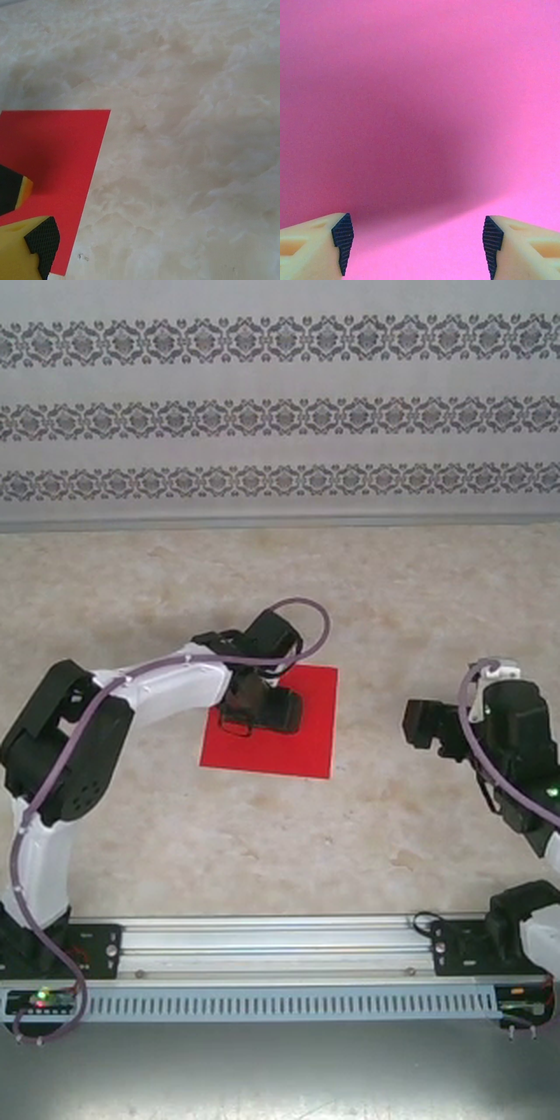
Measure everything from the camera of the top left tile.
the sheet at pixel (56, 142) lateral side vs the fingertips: left
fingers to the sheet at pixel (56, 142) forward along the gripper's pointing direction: 0.21 meters
